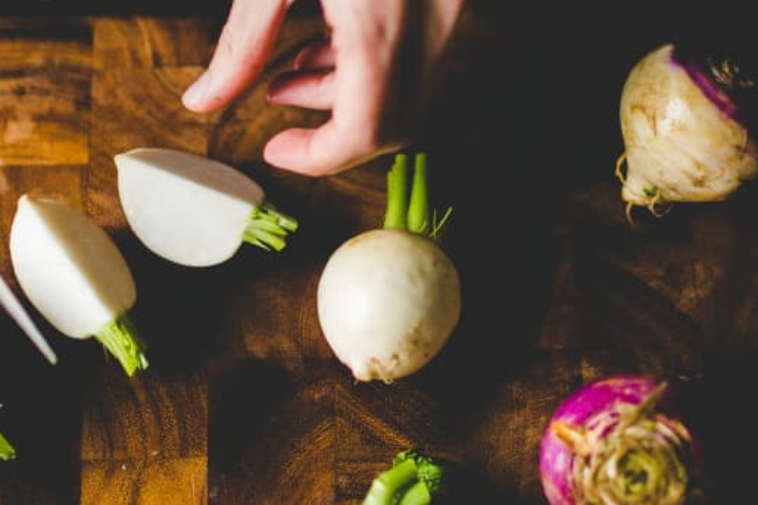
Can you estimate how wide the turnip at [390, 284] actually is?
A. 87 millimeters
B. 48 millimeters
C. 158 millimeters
B
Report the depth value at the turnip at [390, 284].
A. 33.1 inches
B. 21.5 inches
B
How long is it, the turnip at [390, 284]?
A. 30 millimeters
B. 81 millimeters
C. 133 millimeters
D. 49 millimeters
B
